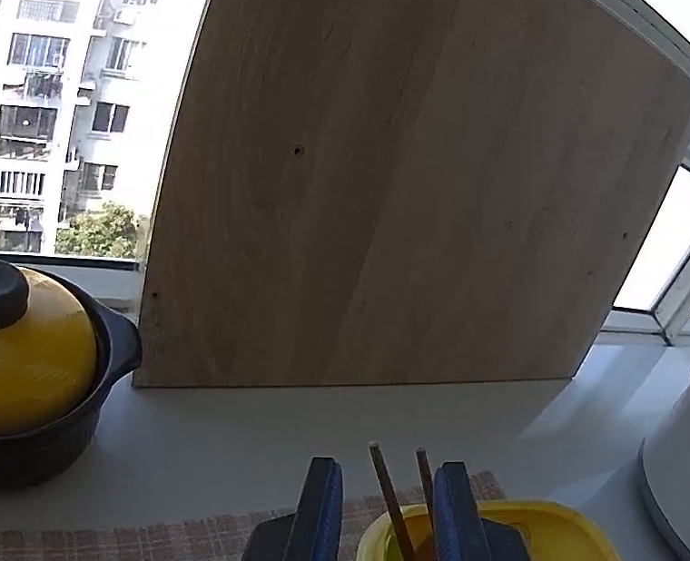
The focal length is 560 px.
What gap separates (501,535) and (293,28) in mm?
335

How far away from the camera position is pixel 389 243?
46.1 centimetres

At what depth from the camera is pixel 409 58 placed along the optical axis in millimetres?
385

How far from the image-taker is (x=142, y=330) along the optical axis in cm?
40.2

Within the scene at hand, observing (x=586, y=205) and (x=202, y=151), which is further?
(x=586, y=205)

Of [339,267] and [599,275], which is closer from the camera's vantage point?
[339,267]

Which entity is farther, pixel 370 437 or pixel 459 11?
pixel 370 437

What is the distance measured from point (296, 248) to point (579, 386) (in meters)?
0.464

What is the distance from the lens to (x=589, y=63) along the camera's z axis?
45.2cm

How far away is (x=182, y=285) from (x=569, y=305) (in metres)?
0.437

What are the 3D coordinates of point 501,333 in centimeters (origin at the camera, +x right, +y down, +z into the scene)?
(16.8, 5.6, 58.3)

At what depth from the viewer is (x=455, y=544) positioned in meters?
0.086

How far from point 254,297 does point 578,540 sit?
0.948 feet

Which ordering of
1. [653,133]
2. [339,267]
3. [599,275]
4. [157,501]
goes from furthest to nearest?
1. [599,275]
2. [653,133]
3. [339,267]
4. [157,501]

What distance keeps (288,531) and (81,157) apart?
0.445 metres

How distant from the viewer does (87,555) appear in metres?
0.285

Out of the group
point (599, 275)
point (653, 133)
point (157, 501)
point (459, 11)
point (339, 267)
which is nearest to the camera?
point (157, 501)

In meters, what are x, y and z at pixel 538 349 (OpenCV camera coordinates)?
(0.227, 0.078, 0.625)

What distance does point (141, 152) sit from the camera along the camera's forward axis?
0.465 m

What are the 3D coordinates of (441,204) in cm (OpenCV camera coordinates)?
(8.1, -6.5, 46.4)

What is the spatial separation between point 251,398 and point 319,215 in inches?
6.49

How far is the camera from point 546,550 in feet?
0.882

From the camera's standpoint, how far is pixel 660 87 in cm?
50.6
